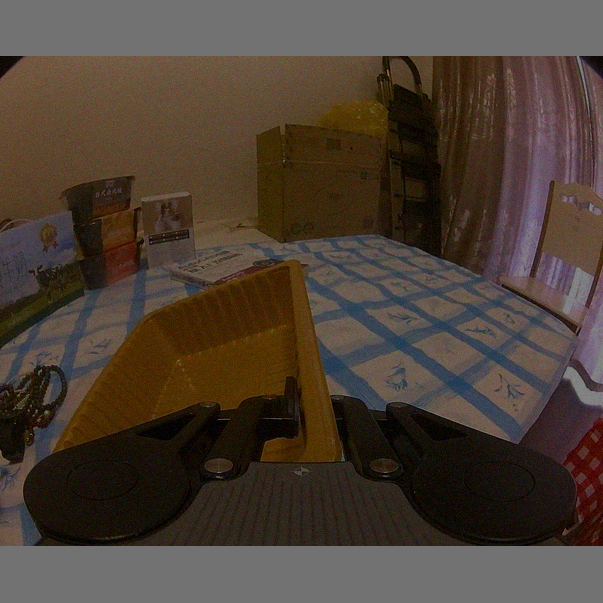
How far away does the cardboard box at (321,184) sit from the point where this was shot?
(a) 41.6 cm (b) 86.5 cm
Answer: b
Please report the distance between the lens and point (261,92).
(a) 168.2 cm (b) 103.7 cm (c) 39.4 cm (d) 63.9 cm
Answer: b
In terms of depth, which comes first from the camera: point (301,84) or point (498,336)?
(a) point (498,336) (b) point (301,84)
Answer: a
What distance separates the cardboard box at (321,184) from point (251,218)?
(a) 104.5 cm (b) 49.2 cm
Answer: b
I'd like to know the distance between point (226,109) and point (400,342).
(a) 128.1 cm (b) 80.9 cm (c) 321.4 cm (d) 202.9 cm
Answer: a
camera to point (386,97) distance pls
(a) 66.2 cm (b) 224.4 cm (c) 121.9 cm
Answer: c
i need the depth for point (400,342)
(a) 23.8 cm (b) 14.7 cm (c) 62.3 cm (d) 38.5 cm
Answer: d
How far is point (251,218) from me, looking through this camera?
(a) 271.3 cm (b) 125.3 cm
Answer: b
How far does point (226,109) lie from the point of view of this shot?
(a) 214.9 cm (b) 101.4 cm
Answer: b
